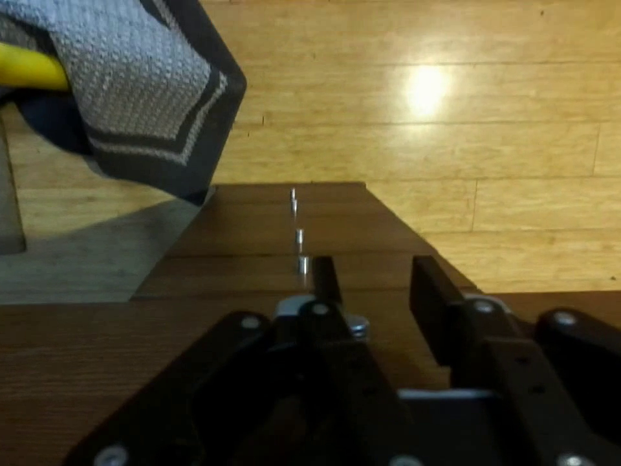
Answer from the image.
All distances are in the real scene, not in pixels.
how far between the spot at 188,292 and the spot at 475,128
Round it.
92 cm

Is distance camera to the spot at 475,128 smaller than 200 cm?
yes

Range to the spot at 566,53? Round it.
114 cm

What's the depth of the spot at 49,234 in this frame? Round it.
117 cm

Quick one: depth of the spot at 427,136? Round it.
117 cm

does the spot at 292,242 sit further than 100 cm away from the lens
no

